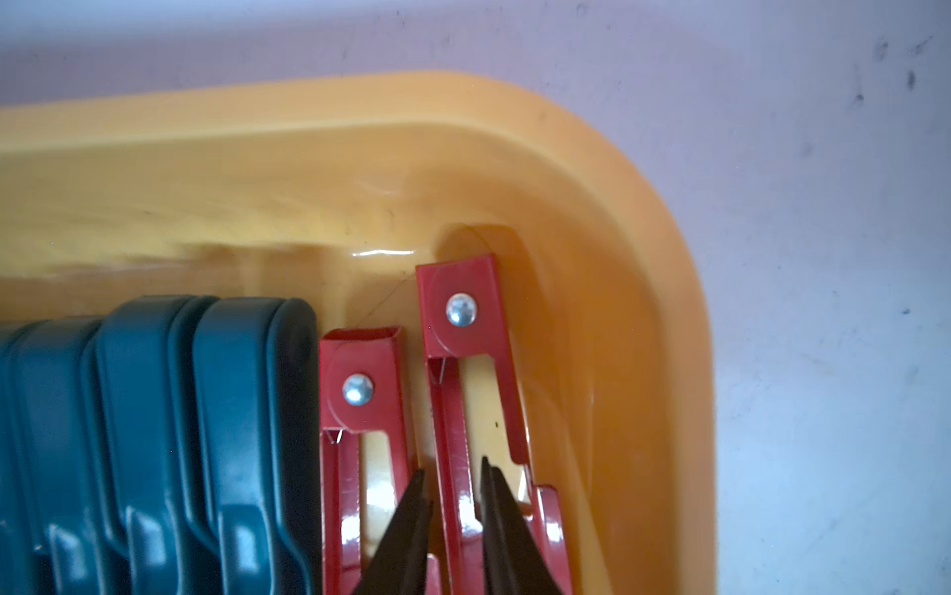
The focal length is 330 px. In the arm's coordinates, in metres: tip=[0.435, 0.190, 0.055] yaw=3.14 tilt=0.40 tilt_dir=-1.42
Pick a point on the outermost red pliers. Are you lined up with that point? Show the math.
Outermost red pliers: at (466, 288)
Spot straight below the gripper: (470, 440)
Error right in the image ~ -0.001 m
Error up in the image ~ 0.052 m
Image right, in the arm's axes = (cos(yaw), sin(yaw)) = (cos(3.14), sin(3.14)) = (-1.000, 0.002)
Image up, in the arm's axes = (-sin(yaw), cos(yaw)) = (-0.002, -1.000)
Move = error right * image right + error up * image up = -0.001 * (-1.000, 0.002) + 0.052 * (-0.002, -1.000) = (0.001, -0.052) m
Target = tip + move = (0.435, 0.190) + (0.001, -0.052) = (0.436, 0.138) m
Length of the move = sqrt(0.001**2 + (-0.052)**2) = 0.052 m
Lined up (within 0.02 m)? 0.052 >= 0.02, so no
